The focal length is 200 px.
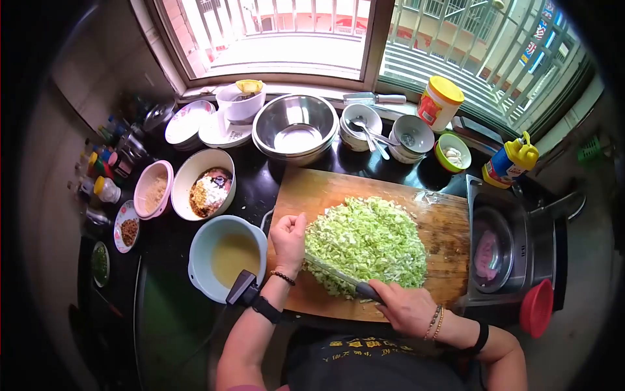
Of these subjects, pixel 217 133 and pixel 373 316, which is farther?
pixel 217 133

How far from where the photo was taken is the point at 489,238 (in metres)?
0.627

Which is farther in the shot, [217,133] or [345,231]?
[217,133]

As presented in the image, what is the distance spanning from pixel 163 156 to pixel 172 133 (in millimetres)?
220

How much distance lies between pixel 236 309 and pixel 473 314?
61.3cm

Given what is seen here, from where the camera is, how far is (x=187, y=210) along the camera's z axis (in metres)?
0.463

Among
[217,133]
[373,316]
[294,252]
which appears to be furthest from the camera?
[217,133]

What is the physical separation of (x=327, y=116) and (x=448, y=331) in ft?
1.752

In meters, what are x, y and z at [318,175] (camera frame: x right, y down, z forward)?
(-0.014, -0.076, 0.522)

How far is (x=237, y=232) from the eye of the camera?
455 millimetres

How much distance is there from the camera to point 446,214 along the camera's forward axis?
1.574ft

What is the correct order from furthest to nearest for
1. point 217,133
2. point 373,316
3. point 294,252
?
point 217,133 → point 373,316 → point 294,252

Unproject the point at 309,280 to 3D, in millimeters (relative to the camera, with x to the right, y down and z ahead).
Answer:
(-33, 171, 427)

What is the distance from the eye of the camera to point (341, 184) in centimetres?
51.2

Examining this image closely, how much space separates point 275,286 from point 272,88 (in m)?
0.510

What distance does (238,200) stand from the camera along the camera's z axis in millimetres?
506

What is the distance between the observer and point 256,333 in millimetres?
244

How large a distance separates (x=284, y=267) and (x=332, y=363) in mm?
184

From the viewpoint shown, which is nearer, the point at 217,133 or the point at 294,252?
the point at 294,252

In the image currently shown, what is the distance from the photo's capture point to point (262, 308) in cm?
27.2

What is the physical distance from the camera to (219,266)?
45.3cm

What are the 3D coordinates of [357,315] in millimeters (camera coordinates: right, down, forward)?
(77, 250, 399)

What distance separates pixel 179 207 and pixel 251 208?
0.682 feet
